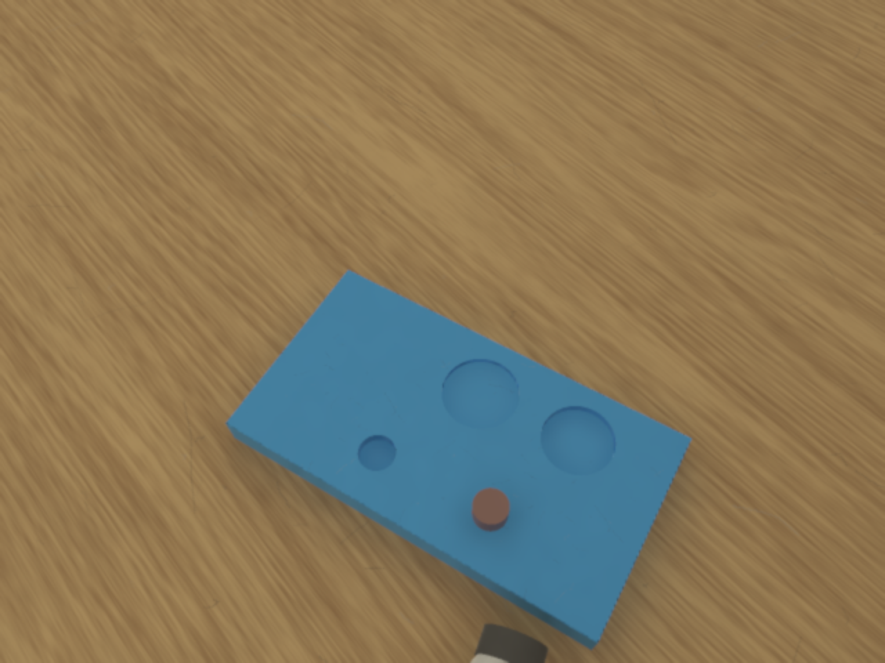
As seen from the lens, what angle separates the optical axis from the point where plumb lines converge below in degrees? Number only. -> 31
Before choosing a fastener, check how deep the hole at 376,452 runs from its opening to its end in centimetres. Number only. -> 0.6
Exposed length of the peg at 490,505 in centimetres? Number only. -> 1.1
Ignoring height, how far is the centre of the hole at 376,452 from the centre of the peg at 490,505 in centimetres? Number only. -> 6.5
